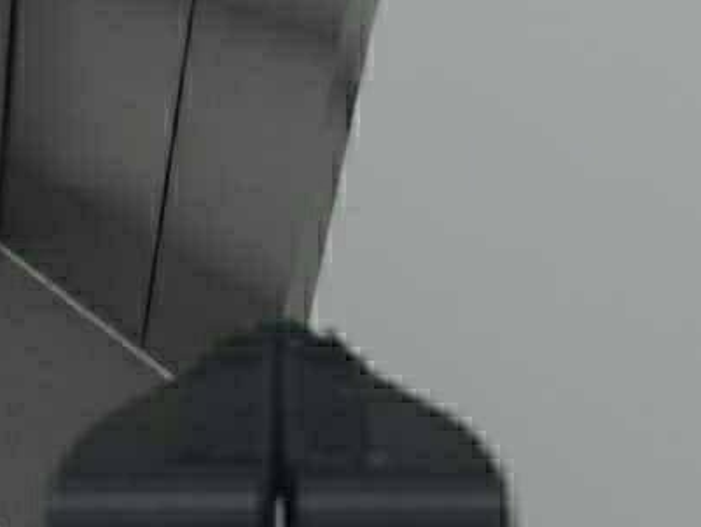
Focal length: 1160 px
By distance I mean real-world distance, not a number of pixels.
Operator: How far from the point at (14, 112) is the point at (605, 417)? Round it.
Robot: 152 cm
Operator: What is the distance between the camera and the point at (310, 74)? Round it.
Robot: About 185 cm.
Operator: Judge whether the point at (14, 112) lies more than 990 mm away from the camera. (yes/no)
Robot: yes
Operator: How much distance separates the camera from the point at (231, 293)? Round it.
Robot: That's 207 cm.
